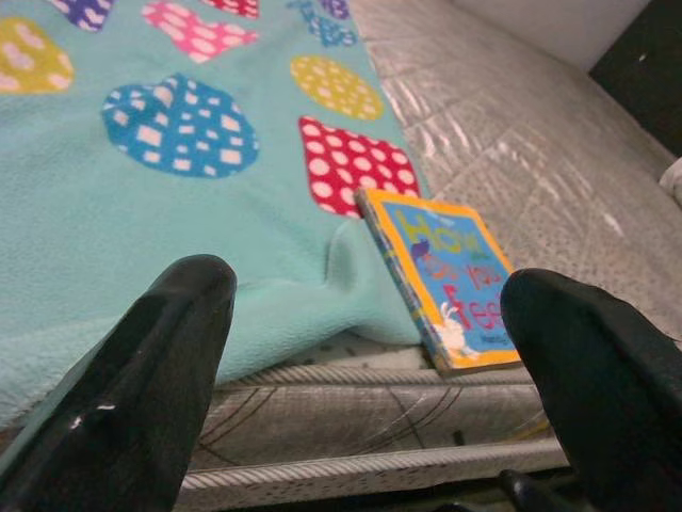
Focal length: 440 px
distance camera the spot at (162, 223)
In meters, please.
About 0.274 meters from the camera.
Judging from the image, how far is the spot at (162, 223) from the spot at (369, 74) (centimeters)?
Straight line: 45.5 centimeters.
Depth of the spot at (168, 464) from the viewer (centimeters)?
7.0 centimeters or so.
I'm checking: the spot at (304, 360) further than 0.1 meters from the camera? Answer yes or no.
yes
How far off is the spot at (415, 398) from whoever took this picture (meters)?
0.293 meters from the camera.
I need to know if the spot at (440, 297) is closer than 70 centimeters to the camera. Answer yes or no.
yes
